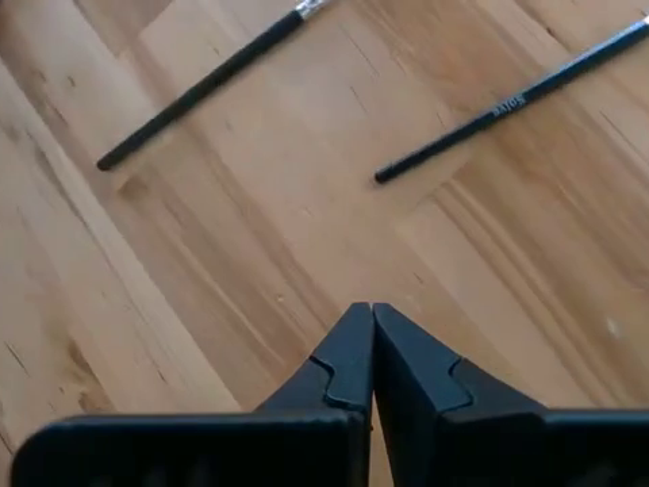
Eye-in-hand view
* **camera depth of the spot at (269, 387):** 7 inches
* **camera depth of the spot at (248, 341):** 7 inches
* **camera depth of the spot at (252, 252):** 7 inches
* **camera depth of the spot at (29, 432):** 7 inches
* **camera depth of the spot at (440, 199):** 6 inches
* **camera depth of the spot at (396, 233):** 6 inches
